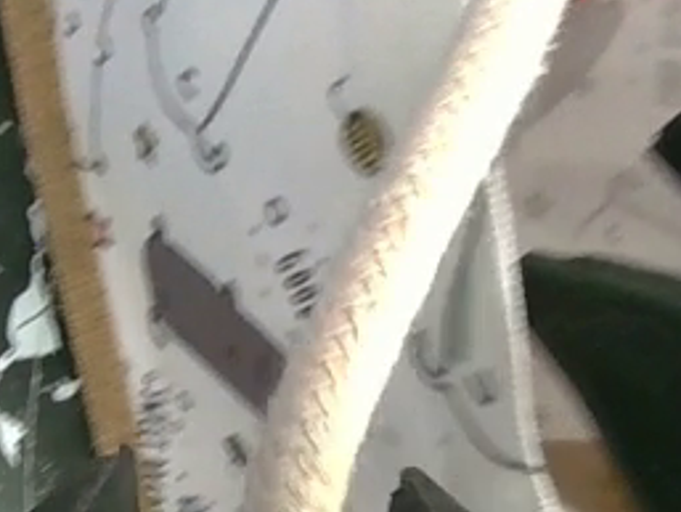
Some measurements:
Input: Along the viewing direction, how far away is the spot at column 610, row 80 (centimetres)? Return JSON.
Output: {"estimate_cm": 28.8}
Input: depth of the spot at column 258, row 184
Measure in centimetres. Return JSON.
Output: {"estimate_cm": 21.2}
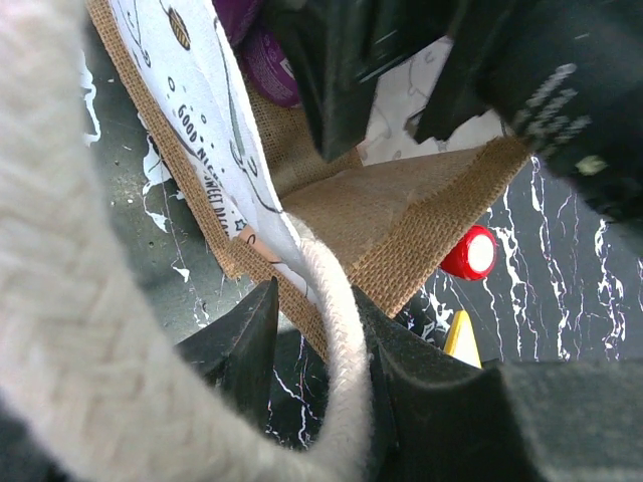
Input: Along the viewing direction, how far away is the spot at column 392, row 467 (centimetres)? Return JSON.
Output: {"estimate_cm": 6.9}
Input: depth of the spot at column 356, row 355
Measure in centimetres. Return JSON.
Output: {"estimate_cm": 9.0}
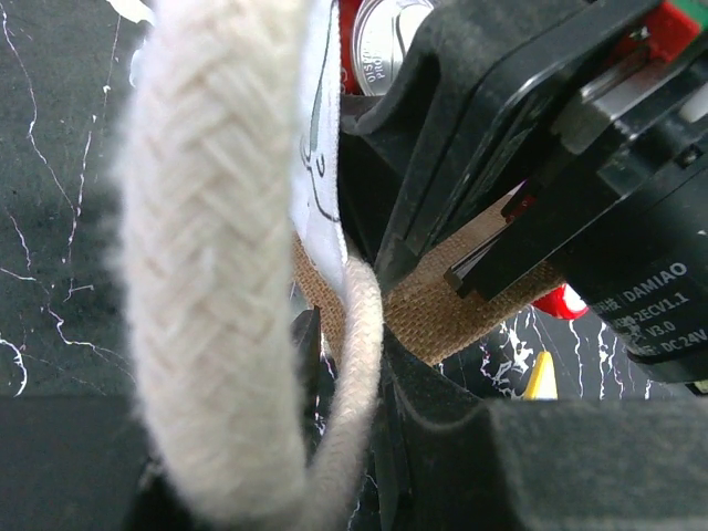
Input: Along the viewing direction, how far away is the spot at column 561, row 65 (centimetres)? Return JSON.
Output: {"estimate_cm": 6.7}
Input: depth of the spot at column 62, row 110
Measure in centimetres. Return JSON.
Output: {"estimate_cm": 19.6}
